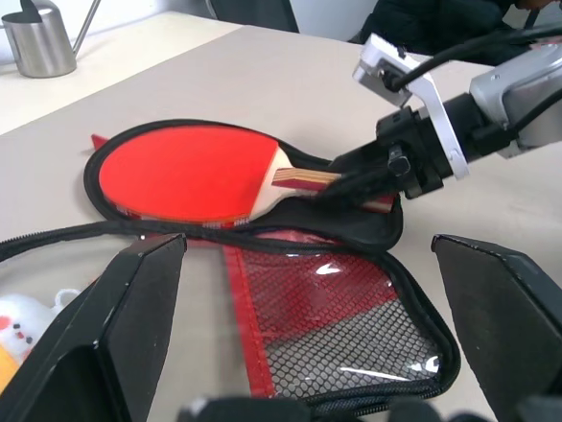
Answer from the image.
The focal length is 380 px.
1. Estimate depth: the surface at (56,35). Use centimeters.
approximately 54.7 cm
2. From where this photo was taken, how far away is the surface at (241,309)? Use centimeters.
approximately 22.1 cm
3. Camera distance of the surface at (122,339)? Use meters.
approximately 0.063 m
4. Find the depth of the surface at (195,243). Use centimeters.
approximately 28.0 cm
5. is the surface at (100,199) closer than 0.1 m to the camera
no
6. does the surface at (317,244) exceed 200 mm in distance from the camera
yes
